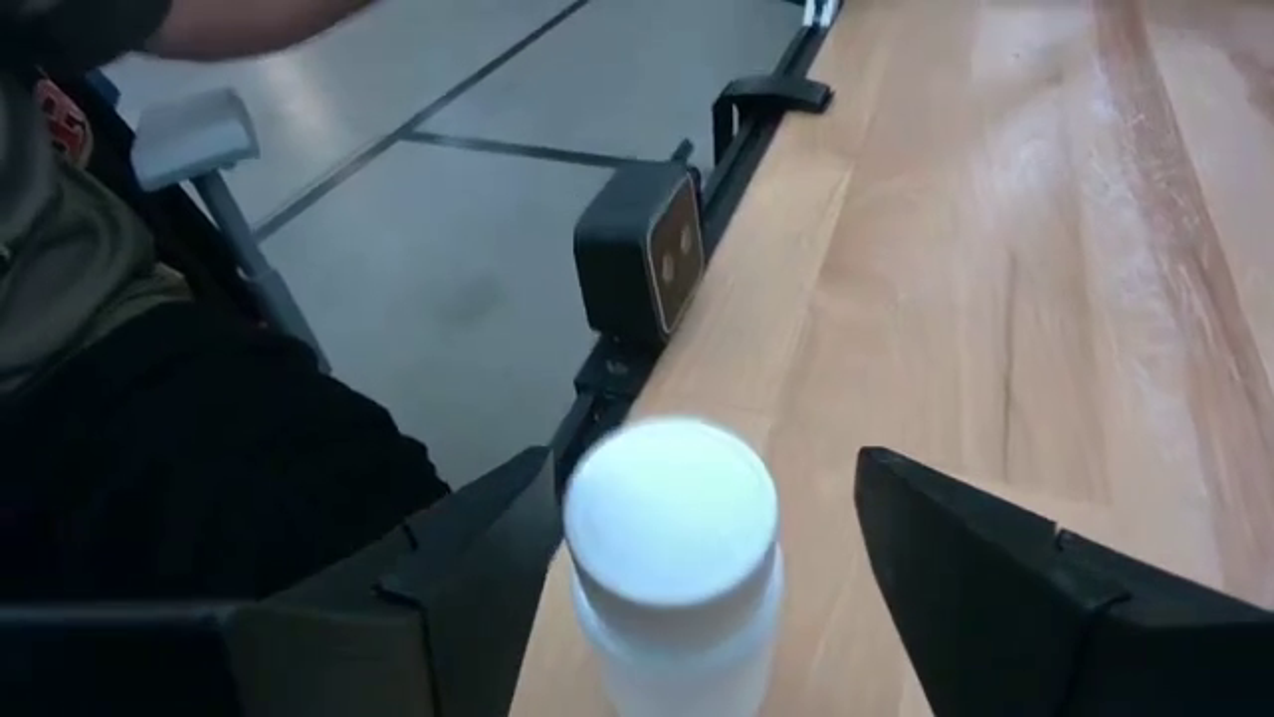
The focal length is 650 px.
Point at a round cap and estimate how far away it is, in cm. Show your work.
Position in the image: (669, 518)
Edges: (564, 513), (777, 513)
Apparent size = 777 - 564 = 213 px
Real size ≈ 3.3 cm
Distance = focal length × real size / apparent size = 650 × 3.3 / 213 = 10.1 cm
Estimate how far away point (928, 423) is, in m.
0.198
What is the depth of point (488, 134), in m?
2.262
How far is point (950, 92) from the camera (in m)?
0.356
